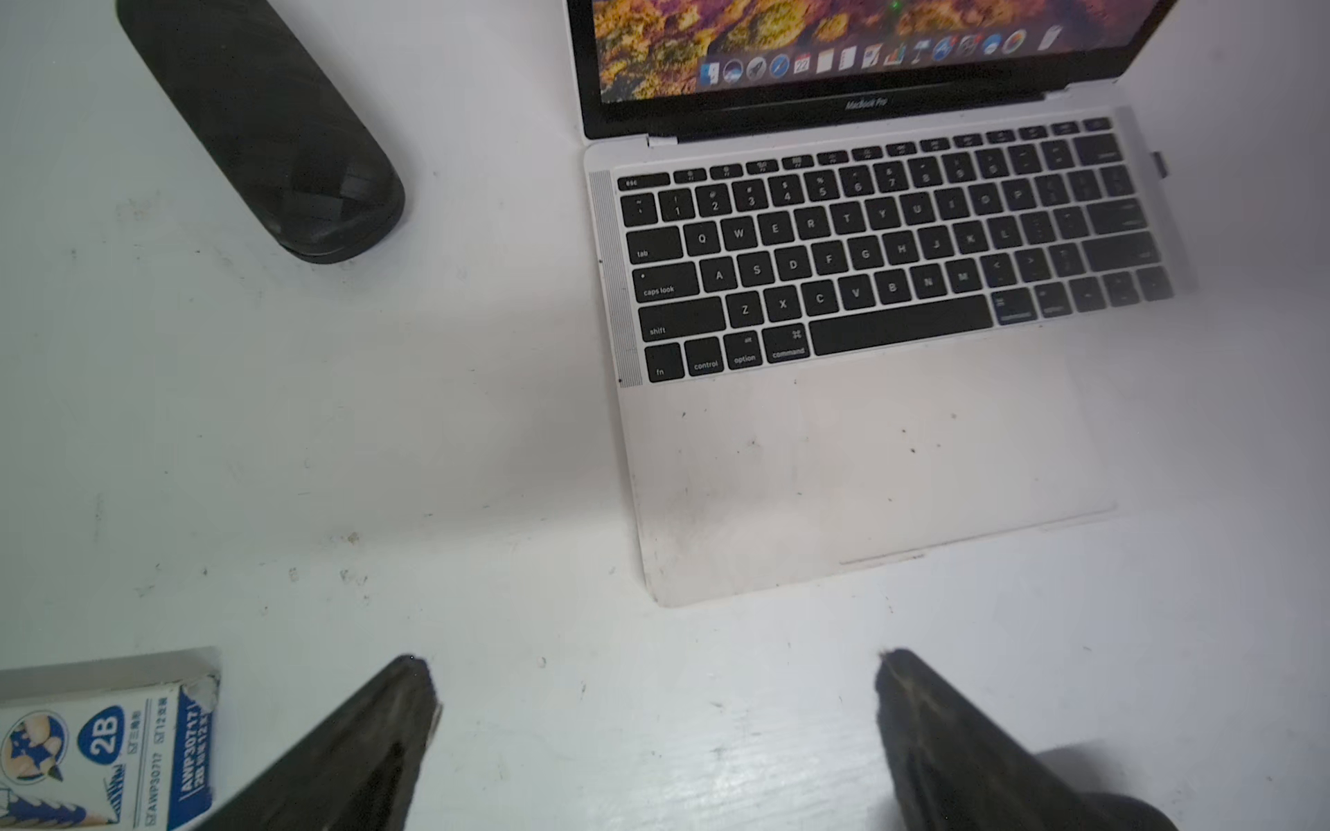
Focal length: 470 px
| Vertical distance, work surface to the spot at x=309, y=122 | 0.033 meters |
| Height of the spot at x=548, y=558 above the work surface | 0.000 meters |
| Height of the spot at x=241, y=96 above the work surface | 0.035 meters |
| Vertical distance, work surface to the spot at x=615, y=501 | 0.000 meters |
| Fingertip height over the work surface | 0.115 meters |
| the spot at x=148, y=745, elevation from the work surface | 0.016 meters |
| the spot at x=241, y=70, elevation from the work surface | 0.035 meters |
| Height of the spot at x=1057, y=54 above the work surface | 0.023 meters |
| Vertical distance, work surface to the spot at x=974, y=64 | 0.023 meters |
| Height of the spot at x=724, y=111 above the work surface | 0.015 meters |
